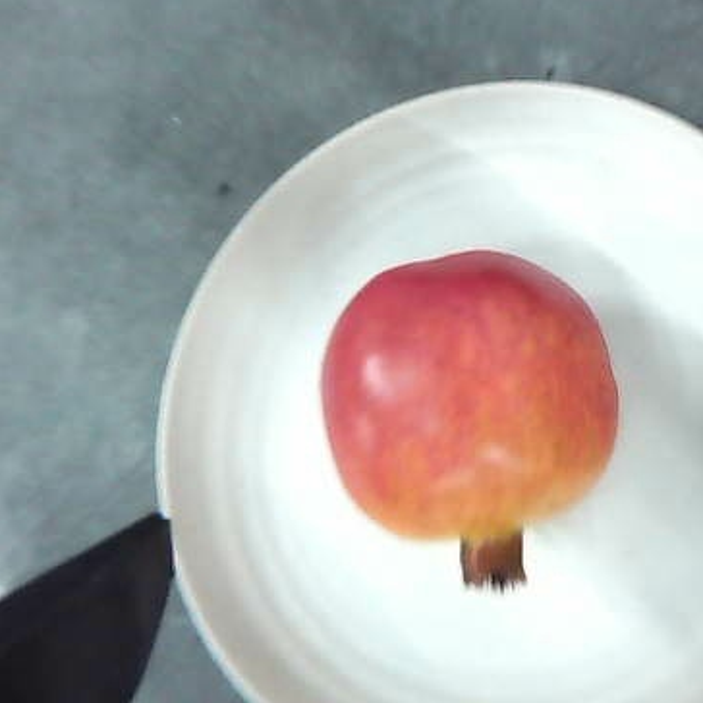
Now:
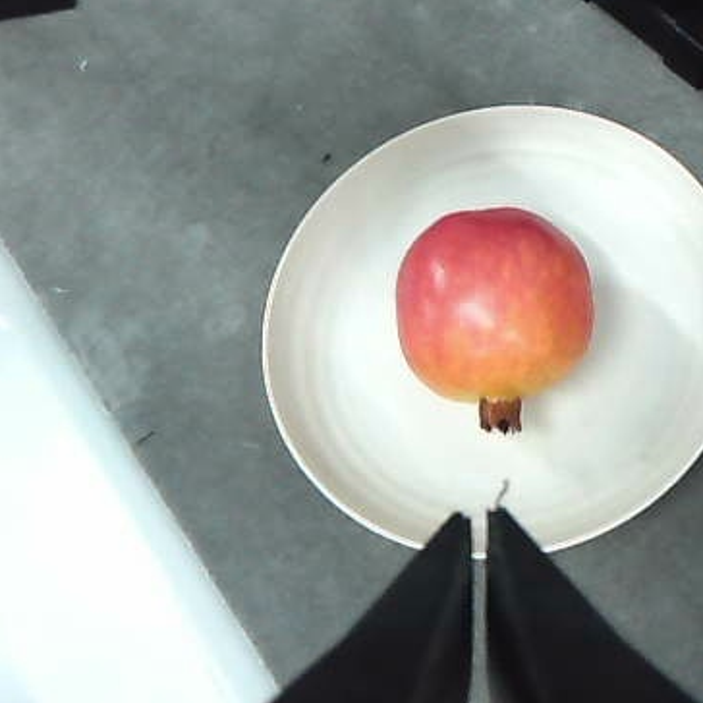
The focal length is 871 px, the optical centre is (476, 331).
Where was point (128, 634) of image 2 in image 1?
out of view
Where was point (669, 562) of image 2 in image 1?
out of view
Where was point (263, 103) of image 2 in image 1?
[131, 119]
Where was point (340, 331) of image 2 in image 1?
[274, 450]
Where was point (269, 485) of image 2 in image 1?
[214, 680]
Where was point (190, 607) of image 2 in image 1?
out of view
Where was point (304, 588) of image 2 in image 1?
out of view
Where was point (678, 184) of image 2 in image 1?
out of view
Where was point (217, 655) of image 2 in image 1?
out of view
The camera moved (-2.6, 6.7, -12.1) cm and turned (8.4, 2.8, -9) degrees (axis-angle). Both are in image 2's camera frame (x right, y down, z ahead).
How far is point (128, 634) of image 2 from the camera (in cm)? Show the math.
In image 1: out of view, so can't triangulate
Depth by eye ≈ 36.0 cm
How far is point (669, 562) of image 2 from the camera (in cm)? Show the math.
In image 1: out of view, so can't triangulate
Depth by eye ≈ 33.5 cm
